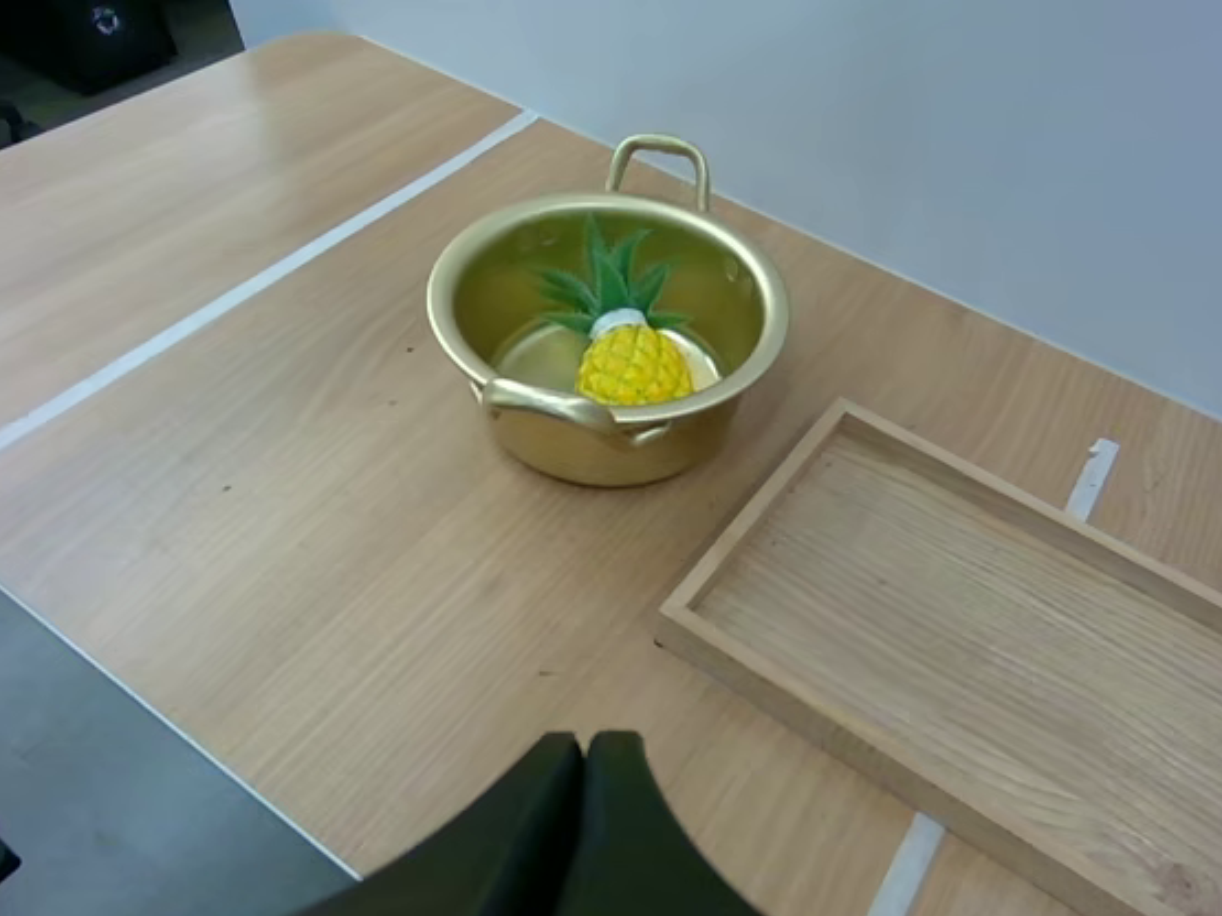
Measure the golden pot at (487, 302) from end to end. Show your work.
Physical size ≈ 15.6 cm
Endpoints: (544, 199), (700, 460)
Size in the image = √((700 - 544)² + (460 - 199)²) = 304 px
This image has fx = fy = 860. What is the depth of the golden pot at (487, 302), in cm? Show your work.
Depth = focal length · physical size / size in the image = 860 · 15.6 / 304 = 44.1 cm
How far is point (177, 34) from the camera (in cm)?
207.5
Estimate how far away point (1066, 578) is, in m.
0.393
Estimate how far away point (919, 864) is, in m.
0.317
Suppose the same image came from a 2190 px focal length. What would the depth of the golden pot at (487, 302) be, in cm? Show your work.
Depth = focal length · physical size / size in the image = 2190 · 15.6 / 304 = 112.4 cm
